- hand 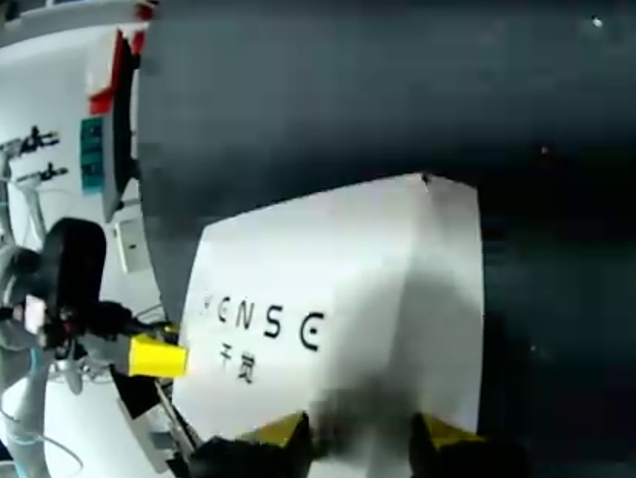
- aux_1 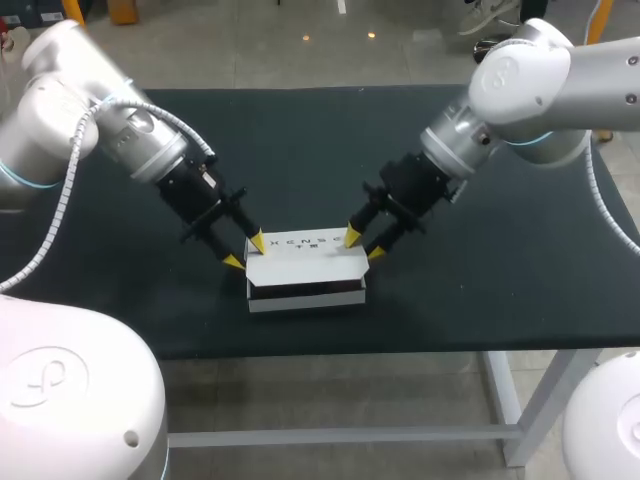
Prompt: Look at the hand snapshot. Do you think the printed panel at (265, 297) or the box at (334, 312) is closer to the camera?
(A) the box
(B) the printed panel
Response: (A) the box

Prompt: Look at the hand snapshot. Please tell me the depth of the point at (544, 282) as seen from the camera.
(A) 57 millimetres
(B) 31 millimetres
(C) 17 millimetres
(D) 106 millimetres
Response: (D) 106 millimetres

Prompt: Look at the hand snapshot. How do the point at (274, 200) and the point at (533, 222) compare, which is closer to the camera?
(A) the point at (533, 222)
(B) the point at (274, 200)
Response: (A) the point at (533, 222)

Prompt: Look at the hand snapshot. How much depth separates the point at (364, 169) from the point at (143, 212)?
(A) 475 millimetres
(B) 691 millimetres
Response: (A) 475 millimetres

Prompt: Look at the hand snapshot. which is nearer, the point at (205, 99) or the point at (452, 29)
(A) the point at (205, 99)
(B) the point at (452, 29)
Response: (B) the point at (452, 29)

